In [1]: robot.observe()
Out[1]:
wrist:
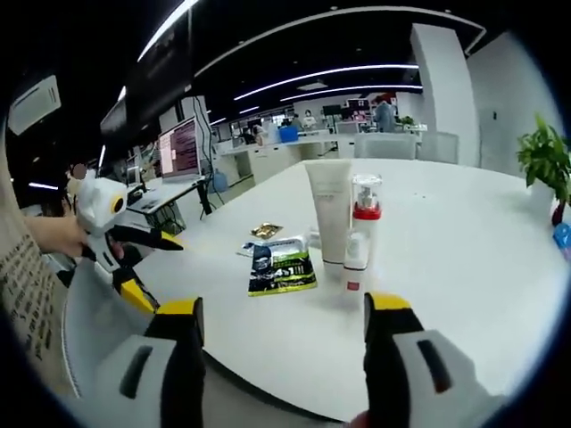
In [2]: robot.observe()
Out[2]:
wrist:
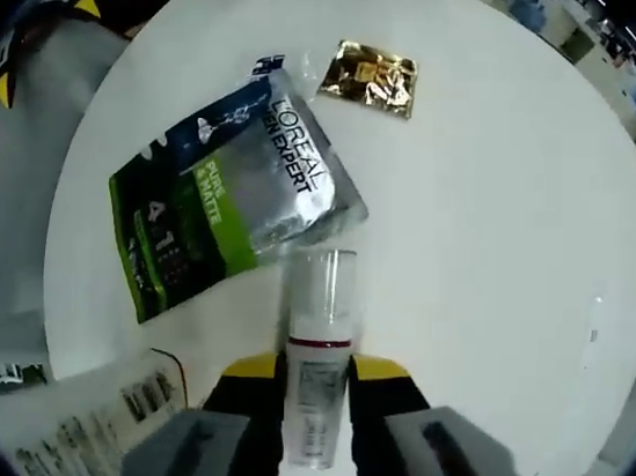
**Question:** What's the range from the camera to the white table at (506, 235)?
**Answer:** 12.5cm.

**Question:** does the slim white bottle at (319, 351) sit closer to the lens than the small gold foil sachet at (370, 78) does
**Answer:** Yes.

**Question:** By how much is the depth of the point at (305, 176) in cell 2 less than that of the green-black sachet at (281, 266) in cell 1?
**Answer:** 21.3cm.

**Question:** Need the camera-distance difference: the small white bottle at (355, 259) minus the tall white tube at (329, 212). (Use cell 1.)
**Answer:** -5.6cm.

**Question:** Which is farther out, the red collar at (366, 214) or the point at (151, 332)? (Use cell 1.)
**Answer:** The red collar at (366, 214).

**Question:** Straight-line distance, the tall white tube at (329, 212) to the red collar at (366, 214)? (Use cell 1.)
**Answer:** 5.2cm.

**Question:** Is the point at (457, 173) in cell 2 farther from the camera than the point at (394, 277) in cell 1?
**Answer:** No.

